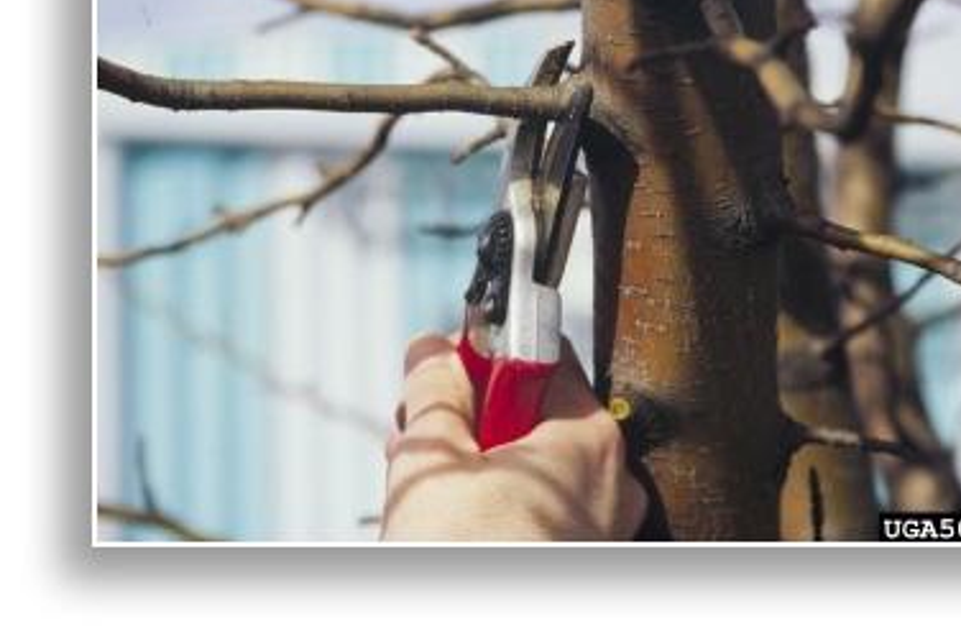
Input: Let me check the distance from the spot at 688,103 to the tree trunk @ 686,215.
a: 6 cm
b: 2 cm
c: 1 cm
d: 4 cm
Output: d
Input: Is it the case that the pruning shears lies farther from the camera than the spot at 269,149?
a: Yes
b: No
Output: b
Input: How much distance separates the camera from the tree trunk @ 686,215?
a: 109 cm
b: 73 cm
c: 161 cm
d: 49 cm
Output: a
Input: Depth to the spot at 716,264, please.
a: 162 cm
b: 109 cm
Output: b
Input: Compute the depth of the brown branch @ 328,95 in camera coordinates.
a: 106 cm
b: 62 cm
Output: a
